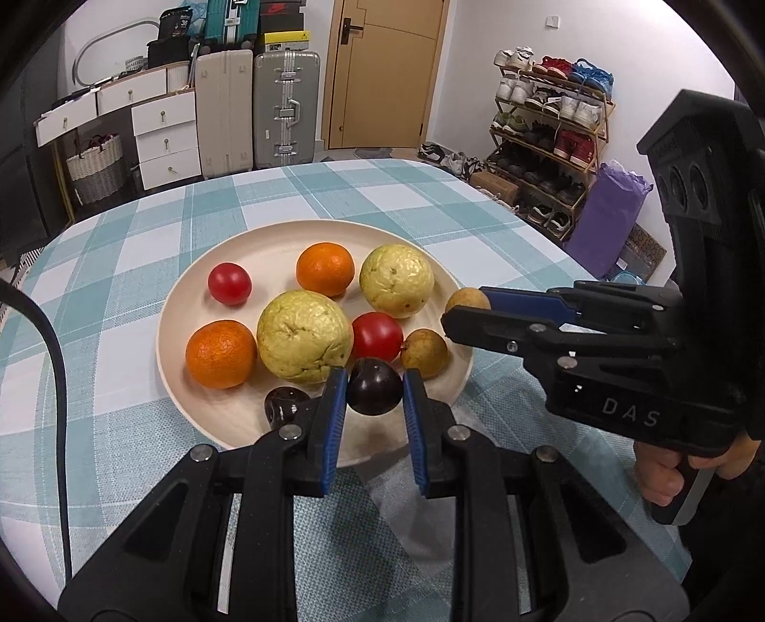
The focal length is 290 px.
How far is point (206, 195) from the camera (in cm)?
35.9
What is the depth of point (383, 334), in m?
0.174
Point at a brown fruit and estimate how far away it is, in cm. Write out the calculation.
Position in the image: (423, 353)
Endpoints: (403, 341), (448, 366)
Size in the image = sqrt((448 - 403)**2 + (366 - 341)**2) = 51 px
Actual size ~ 3.1 cm
Distance from the camera = focal length * actual size / size in the image = 290 * 3.1 / 51 = 17.6 cm
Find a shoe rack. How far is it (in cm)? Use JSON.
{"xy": [549, 143], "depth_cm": 134.8}
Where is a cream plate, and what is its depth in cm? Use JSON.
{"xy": [287, 240], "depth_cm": 26.2}
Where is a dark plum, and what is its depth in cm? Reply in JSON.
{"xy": [282, 403], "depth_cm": 13.8}
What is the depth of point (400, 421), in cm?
16.1
